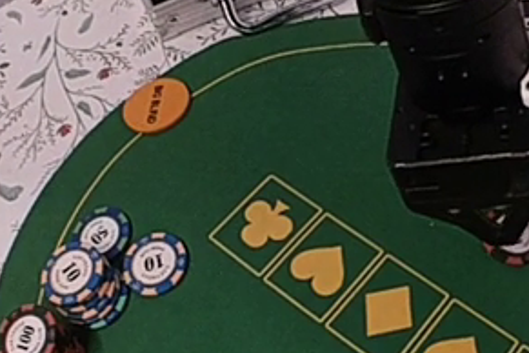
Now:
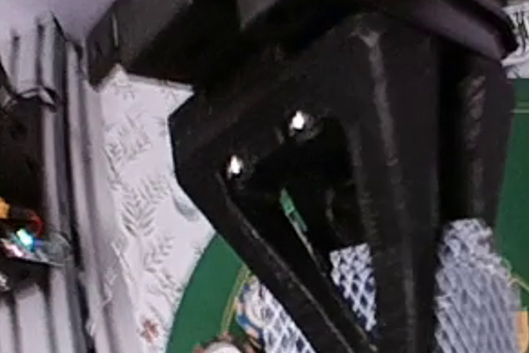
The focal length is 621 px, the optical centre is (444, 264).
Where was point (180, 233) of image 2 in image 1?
[0, 214]
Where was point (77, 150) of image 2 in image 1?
out of view
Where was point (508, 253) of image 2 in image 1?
[319, 190]
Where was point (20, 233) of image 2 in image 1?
out of view
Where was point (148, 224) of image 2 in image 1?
out of view
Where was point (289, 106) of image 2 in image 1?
moved
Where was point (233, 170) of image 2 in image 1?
moved
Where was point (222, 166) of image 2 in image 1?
moved
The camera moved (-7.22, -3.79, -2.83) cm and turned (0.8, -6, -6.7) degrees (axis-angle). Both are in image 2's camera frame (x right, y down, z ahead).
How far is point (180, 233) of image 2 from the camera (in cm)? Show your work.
Match in image 1: (0, 214)
Lens distortion: too large to triangulate
Depth by eye: about 39.8 cm
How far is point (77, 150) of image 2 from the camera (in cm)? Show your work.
Match in image 1: out of view, so can't triangulate
Depth by eye: about 44.3 cm
